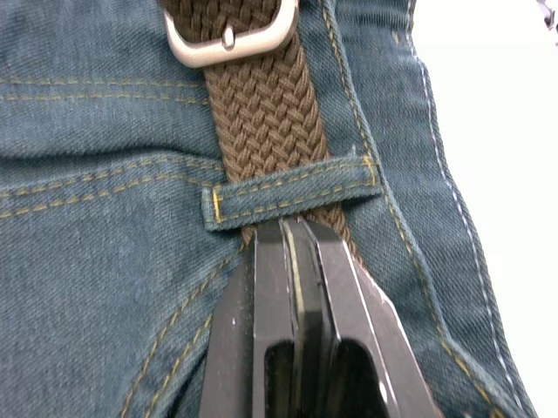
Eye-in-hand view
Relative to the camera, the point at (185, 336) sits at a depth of 0.075 m.
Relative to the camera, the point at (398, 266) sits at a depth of 0.090 m.
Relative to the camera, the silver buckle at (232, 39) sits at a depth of 0.093 m.
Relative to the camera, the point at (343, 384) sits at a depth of 0.059 m.
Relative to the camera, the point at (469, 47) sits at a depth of 0.127 m.
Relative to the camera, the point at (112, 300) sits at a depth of 0.083 m.
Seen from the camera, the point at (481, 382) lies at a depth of 0.076 m.
